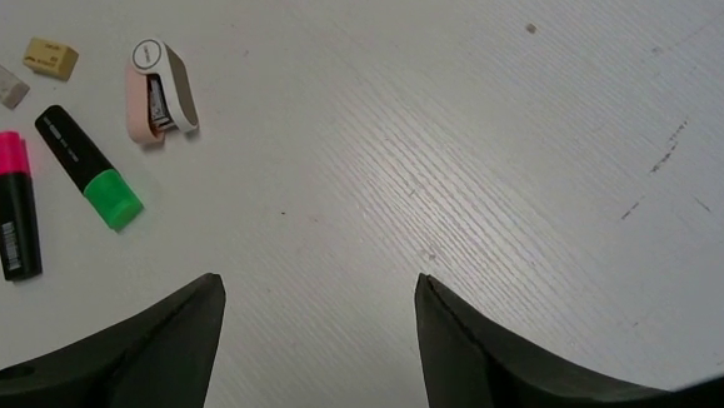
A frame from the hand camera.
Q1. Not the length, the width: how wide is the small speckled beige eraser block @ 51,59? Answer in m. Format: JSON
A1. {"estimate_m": 0.025}

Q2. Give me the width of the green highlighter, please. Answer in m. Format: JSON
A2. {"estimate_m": 0.024}

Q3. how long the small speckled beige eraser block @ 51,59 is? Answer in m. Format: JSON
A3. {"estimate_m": 0.036}

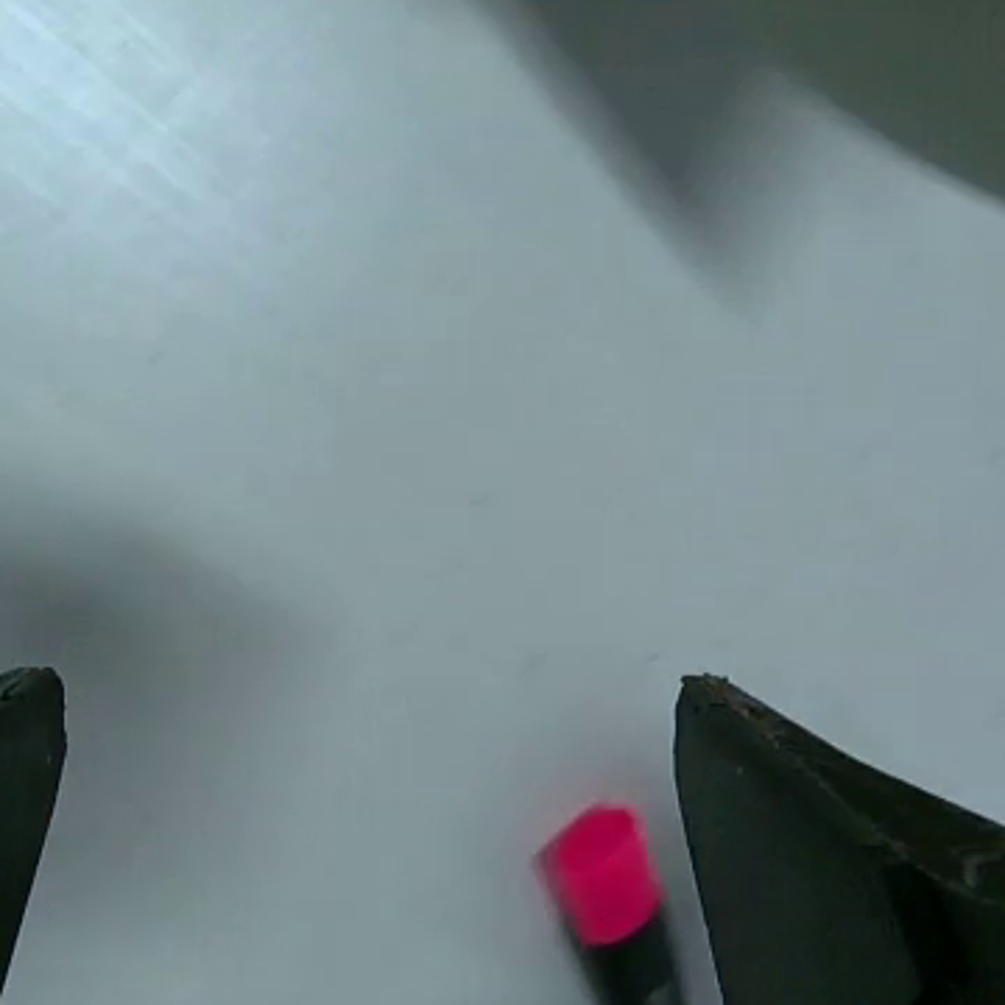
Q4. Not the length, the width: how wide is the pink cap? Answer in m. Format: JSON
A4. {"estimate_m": 0.029}

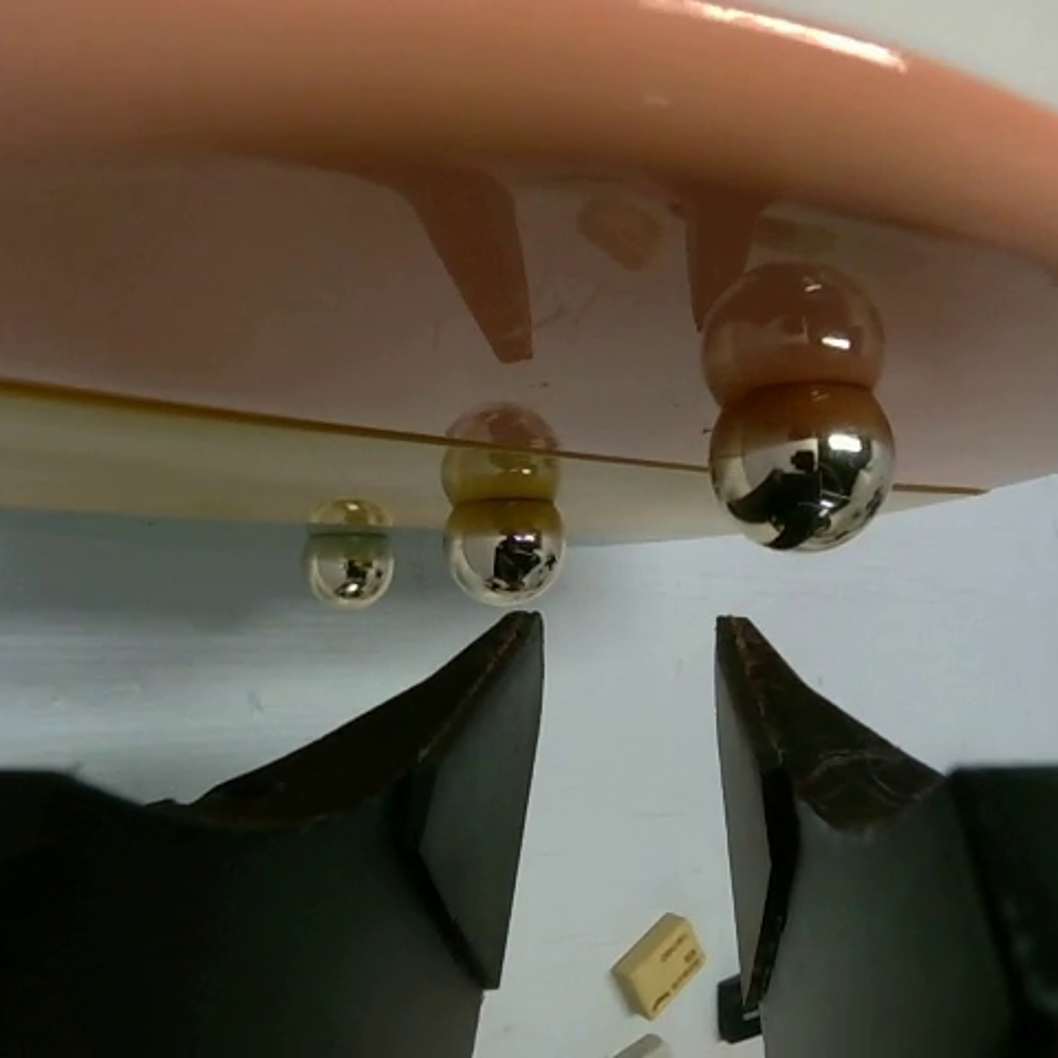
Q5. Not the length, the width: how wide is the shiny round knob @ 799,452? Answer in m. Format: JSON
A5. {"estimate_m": 0.022}

